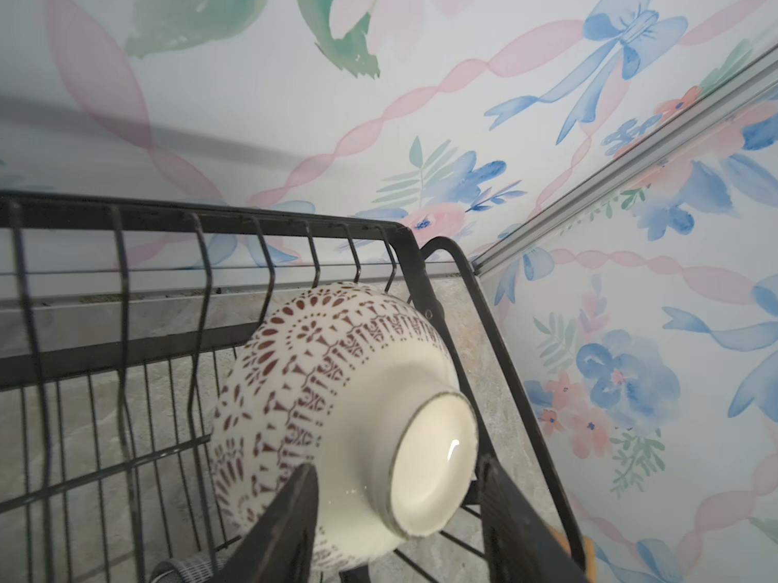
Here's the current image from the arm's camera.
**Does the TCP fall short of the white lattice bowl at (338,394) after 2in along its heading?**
No

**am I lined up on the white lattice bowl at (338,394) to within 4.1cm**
Yes

